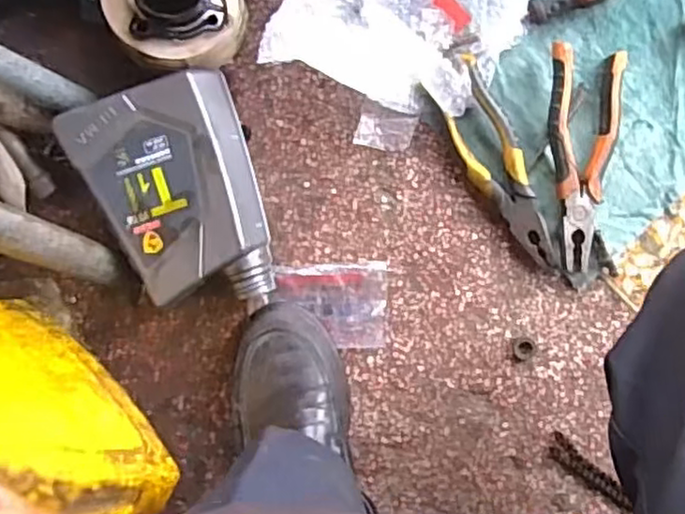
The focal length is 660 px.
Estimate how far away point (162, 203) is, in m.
0.533
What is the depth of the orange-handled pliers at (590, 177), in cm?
58.2
